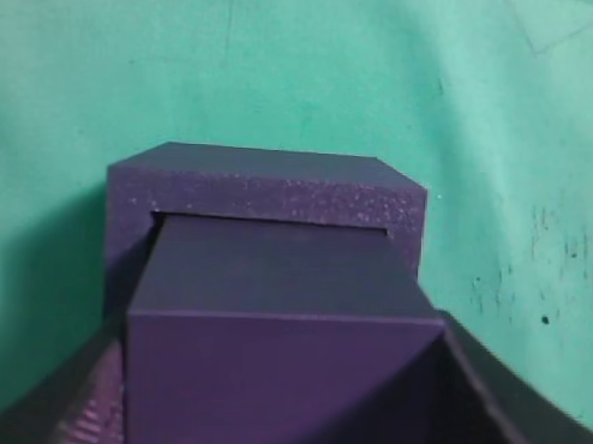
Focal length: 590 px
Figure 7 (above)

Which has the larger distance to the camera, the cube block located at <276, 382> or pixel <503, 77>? pixel <503, 77>
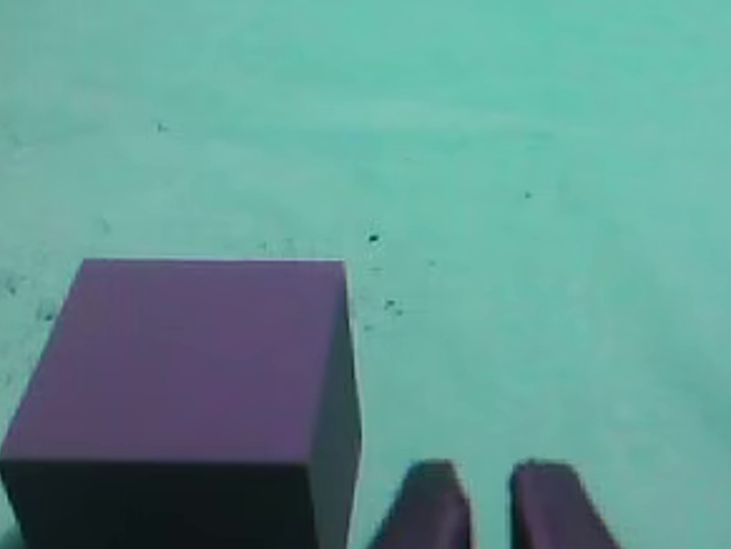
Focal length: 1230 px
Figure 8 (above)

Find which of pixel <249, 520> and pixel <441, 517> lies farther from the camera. pixel <249, 520>
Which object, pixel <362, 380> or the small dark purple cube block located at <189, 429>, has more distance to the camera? pixel <362, 380>
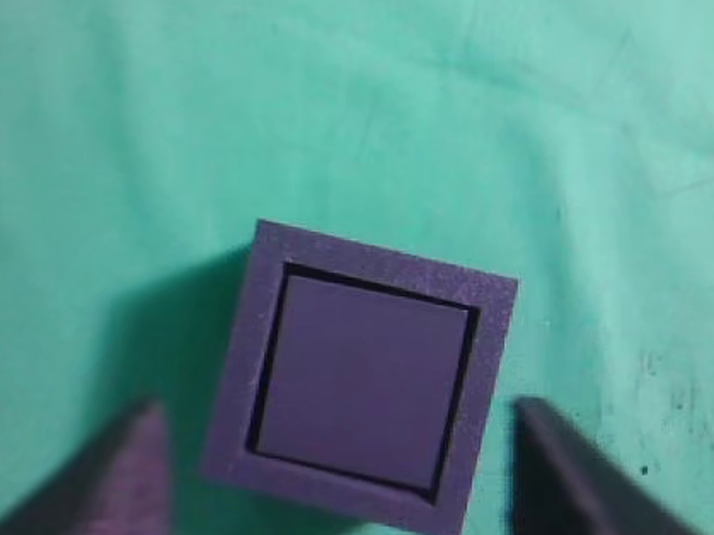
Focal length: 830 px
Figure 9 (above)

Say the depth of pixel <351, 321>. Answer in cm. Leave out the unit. 24.7
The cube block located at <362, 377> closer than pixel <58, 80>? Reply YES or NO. YES
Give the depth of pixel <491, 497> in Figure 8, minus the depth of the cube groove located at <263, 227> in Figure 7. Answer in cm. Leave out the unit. 12.8
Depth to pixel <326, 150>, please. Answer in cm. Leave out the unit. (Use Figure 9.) 32.3
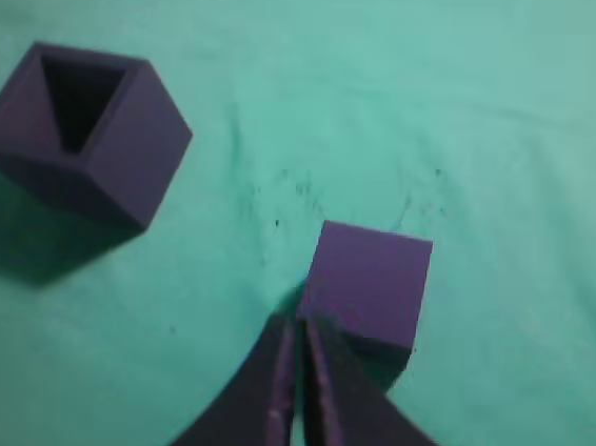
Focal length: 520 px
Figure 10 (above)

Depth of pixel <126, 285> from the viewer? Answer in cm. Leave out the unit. 31.9
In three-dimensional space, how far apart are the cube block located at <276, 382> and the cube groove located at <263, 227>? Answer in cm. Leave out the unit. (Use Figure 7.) 4.9
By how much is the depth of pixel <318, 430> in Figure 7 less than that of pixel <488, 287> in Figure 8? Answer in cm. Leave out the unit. 21.4
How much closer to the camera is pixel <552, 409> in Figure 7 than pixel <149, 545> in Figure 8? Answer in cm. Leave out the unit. 15.2
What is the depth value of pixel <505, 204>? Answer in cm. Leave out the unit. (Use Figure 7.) 22.8
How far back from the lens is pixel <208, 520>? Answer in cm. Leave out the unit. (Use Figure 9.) 33.1
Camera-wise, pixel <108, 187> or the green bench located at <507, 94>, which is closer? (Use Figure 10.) pixel <108, 187>
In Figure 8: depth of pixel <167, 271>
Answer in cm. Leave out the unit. 25.9
